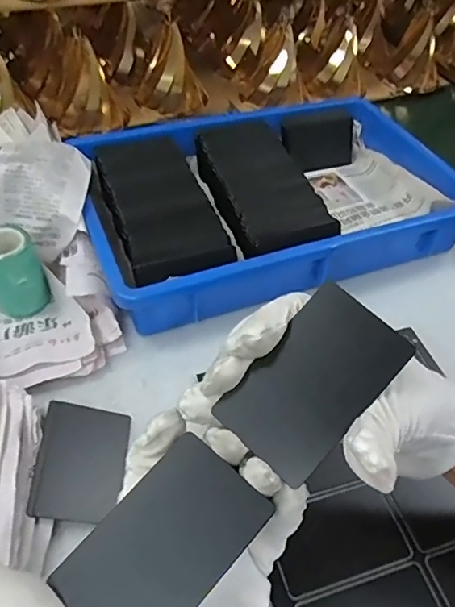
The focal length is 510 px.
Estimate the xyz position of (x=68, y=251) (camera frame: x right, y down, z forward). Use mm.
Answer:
(-135, -43, 447)

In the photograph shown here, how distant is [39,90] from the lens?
0.70m

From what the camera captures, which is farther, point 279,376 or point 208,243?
point 208,243

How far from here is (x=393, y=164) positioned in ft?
1.92

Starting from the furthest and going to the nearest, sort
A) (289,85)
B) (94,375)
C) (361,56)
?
(361,56) > (289,85) > (94,375)

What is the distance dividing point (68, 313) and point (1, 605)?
28.1 cm

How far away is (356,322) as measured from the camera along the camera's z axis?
0.24 meters

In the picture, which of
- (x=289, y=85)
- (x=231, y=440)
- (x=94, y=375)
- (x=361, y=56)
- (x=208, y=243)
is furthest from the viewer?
(x=361, y=56)

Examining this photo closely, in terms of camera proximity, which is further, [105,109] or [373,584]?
[105,109]

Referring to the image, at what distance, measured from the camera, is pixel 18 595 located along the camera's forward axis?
0.19 m

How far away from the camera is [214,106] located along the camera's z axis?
0.70 meters

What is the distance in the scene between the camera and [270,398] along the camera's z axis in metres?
0.23

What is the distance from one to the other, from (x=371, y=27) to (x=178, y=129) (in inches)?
17.10

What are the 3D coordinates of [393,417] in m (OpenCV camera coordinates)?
(0.074, 0.051, 0.219)

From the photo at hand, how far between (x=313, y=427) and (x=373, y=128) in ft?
1.58

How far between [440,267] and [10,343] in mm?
403

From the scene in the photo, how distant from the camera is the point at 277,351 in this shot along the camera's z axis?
9.39 inches

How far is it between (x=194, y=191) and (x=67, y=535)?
333mm

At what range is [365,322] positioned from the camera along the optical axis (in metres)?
0.24

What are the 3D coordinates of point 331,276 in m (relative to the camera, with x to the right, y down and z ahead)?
(0.096, -0.024, 0.464)

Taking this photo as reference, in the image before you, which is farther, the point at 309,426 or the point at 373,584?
the point at 373,584

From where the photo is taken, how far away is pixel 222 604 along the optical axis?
0.750 ft

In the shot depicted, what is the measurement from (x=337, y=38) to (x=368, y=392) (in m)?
0.65
